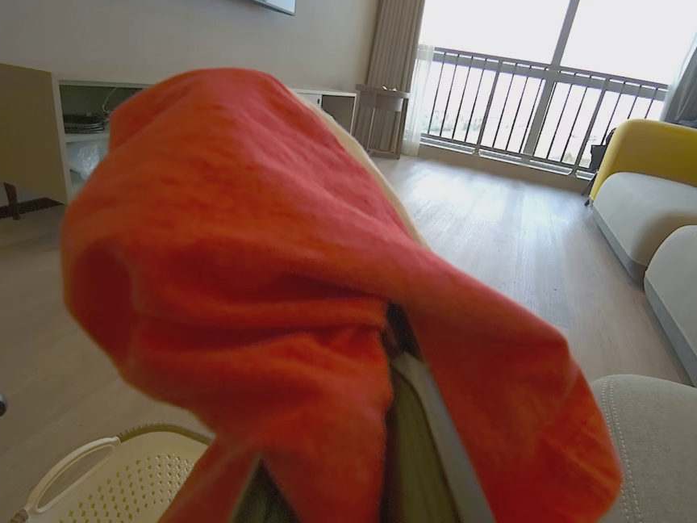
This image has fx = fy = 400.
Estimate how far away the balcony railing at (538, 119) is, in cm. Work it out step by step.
Actual size ≈ 83.7 cm
Edges: (531, 164), (548, 64)
Size in pixels = √((548 − 531)² + (164 − 64)²) = 101 px
Depth = focal length × actual size / size in pixels = 400 × 83.7 / 101 = 331.5 cm
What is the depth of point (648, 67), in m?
3.025
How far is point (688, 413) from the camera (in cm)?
39.6
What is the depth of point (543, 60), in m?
3.330
